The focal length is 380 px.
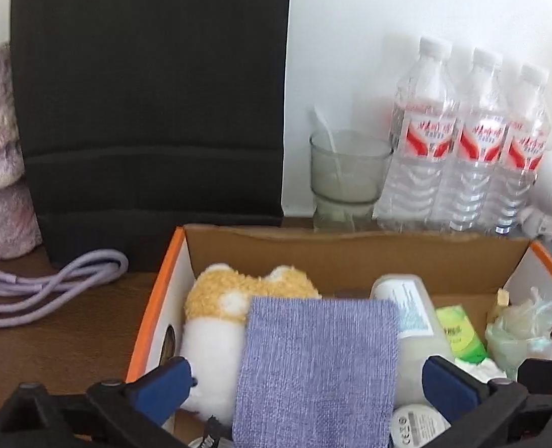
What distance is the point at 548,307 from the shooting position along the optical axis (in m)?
0.232

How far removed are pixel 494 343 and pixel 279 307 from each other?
173mm

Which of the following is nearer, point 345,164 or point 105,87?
point 105,87

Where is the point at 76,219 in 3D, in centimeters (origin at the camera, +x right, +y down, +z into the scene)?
(-20.0, -0.9, 34.0)

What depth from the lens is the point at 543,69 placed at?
1.033 ft

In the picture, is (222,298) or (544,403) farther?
(222,298)

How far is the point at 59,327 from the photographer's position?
0.295 metres

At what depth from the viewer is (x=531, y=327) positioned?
0.752 feet

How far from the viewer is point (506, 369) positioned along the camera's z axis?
23.5 centimetres

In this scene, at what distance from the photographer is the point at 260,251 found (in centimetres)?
31.0

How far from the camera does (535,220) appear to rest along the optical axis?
0.402 metres

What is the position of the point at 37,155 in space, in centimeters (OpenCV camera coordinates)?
(-22.8, -7.1, 30.4)

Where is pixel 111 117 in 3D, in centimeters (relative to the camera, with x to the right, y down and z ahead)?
(-14.0, -9.3, 29.1)

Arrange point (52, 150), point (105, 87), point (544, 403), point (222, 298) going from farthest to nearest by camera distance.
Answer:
point (52, 150) → point (105, 87) → point (222, 298) → point (544, 403)

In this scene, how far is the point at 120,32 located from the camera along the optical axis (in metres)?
0.254

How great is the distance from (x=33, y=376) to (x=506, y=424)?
32.5cm

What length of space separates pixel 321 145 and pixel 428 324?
9.24 inches

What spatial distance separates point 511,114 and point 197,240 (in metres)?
0.352

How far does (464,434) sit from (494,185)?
397 mm

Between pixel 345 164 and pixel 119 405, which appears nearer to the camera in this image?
pixel 119 405

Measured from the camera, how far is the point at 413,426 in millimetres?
210

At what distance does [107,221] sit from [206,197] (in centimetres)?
10.6

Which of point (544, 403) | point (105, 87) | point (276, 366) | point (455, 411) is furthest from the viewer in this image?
point (105, 87)
